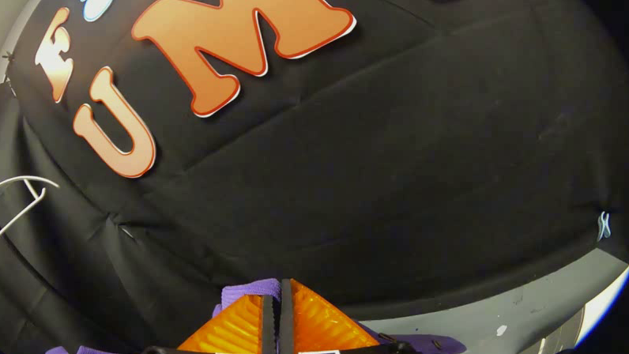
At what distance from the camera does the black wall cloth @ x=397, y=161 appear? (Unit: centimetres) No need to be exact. Roughly 51 cm.
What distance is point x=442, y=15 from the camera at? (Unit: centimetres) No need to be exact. Maybe 34 cm.
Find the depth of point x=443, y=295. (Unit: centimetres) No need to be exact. Around 89 cm.
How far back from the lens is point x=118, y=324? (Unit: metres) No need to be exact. That's 0.59 m.
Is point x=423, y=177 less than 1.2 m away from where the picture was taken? yes
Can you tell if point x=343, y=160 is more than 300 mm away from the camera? yes
